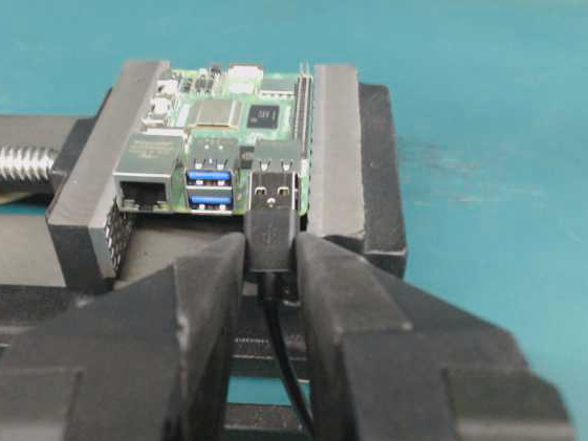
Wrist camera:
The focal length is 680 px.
What's the depth of the USB seen at (271,234) in this frame in centimetres? If it isn't there, say 'can't see it'. 17 centimeters
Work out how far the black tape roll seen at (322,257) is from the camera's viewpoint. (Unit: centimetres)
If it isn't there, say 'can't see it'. can't see it
Would point (47,26) be more than 80 centimeters from the camera in this shot? Reply YES or NO. NO
Work out how far the fixed PCB seen at (229,124) is from the camera's viewpoint. (Unit: centimetres)
If it isn't there, say 'can't see it'. 24 centimeters
